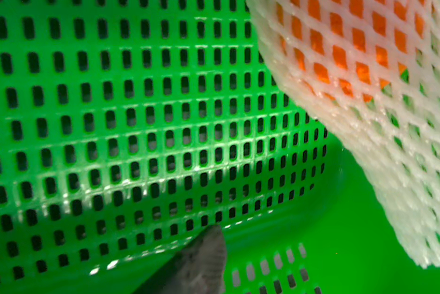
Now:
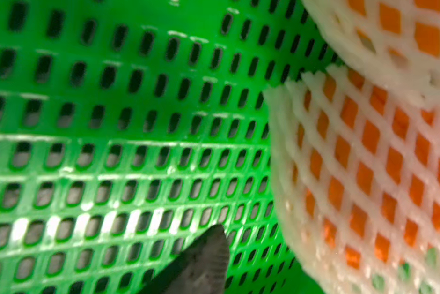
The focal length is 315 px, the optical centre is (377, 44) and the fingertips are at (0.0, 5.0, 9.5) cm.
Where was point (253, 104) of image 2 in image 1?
[242, 7]
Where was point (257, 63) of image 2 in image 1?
out of view
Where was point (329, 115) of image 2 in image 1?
out of view
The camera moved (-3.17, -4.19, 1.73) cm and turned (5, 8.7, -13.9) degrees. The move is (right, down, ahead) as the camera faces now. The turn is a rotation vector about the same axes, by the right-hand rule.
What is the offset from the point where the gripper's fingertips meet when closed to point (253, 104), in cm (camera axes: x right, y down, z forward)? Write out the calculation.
Same point in image 1: (242, 7)
Lens distortion: small
With the camera's turn undone = (242, 7) rotated by (-5, -8.7, 13.9) degrees = (194, -7)
Parallax in y = -7 - 104 = -111 px
Pixels from centre = -7 - 44 = -51 px
Depth = (focal length * move down - pixels from centre * move ahead) / parallax = (315 * (-4.19) - (-51) * 1.73) / (-111) = (-1319.85 - (-88.23)) / (-111) = -1231.62 / (-111) = 11.1 cm
Right of the camera = (x - centre x) * depth / focal length = (253 - 377) * 11.1 / 315 = -4.4 cm
Down from the camera = (y - centre y) * depth / focal length = (104 - 44) * 11.1 / 315 = 2.1 cm
From the fingertips = (right, down, depth) - fingertips = (-4.4, 2.1, 11.1) - (0.0, 5.0, 9.5) = (-4.4, -2.9, 1.6) cm
If I closed now, would that point be between the fingertips? no
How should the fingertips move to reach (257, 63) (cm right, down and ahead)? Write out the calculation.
Same point in image 1: out of view, so can't triangulate
Estimated depth ~ 11.5 cm
Right of the camera = (x - centre x) * depth / focal length = (257 - 377) * 11.5 / 315 = -4.4 cm
Down from the camera = (y - centre y) * depth / focal length = (63 - 44) * 11.5 / 315 = 0.7 cm
From the fingertips = (right, down, depth) - fingertips = (-4.4, 0.7, 11.5) - (0.0, 5.0, 9.5) = (-4.4, -4.3, 2.0) cm
If I closed now, would that point be between the fingertips? no
